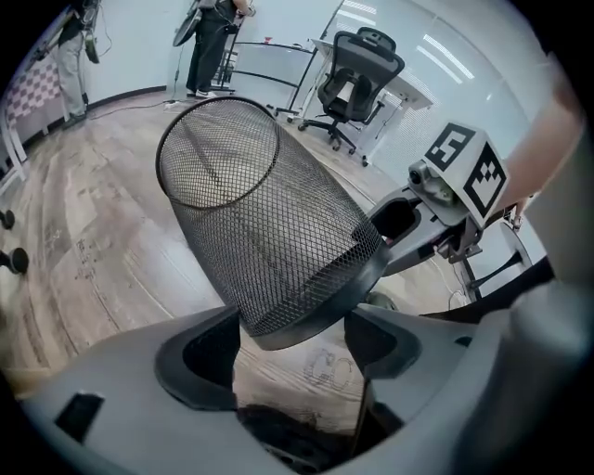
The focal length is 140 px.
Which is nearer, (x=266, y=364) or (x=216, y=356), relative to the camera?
(x=216, y=356)

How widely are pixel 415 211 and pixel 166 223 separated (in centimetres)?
41.8

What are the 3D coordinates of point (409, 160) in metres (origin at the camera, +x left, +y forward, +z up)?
(-1.426, 1.287, 0.951)

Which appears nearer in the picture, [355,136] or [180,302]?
[180,302]

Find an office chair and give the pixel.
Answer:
[362, 74]

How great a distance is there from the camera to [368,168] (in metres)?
1.203

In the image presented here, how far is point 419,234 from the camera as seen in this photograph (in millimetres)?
115

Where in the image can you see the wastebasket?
[270,222]

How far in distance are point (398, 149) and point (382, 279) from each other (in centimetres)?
178.4

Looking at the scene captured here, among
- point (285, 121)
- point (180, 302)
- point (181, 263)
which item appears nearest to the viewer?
point (180, 302)

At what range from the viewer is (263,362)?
6.97 inches

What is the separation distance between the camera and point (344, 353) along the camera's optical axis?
0.736 feet

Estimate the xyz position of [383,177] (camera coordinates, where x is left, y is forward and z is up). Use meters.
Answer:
(-0.987, 1.298, 0.665)

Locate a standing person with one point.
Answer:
(213,45)

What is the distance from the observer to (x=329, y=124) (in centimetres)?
115.2

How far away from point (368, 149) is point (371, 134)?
187 mm

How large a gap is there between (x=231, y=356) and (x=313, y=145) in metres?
1.181

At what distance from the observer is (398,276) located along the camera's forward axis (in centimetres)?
42.2

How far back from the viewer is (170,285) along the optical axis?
0.181 m

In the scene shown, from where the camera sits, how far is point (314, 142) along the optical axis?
0.996m
